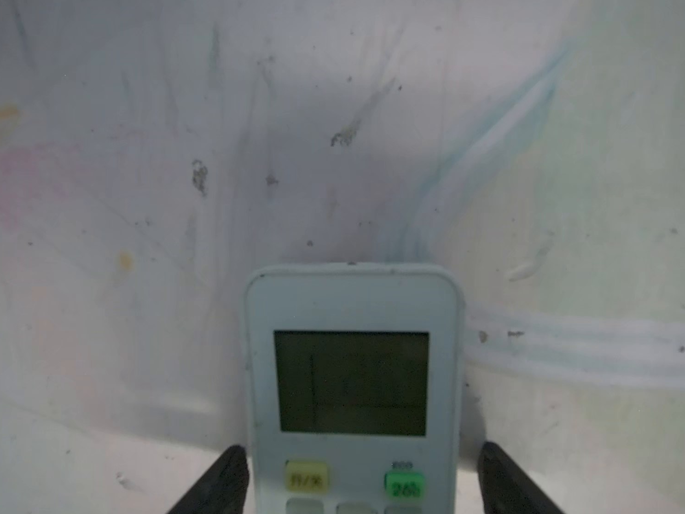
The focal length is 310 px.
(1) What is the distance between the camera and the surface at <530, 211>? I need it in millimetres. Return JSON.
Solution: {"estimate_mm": 82}
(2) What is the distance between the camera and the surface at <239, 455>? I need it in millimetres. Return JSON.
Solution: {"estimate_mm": 88}
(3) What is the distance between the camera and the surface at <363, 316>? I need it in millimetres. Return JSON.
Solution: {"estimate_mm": 76}
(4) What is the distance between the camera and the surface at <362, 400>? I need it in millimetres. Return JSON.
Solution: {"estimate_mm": 79}
